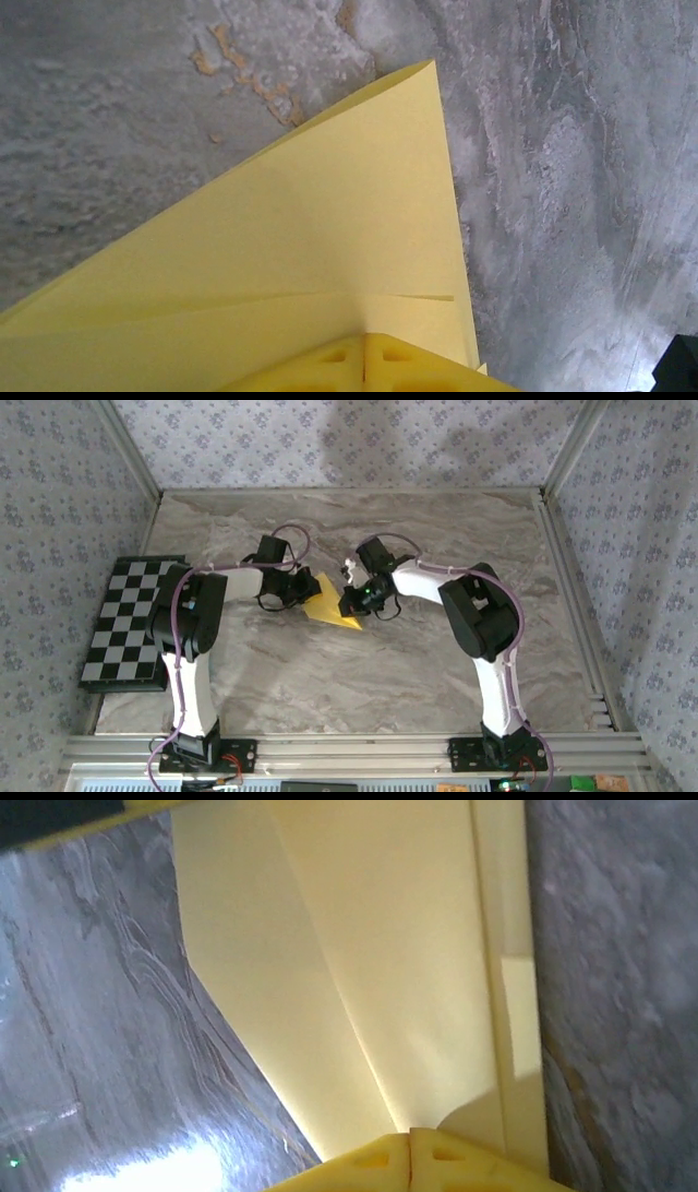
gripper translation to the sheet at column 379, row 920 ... 1 centimetre to the left, then 4 centimetres up, then 2 centimetres forward
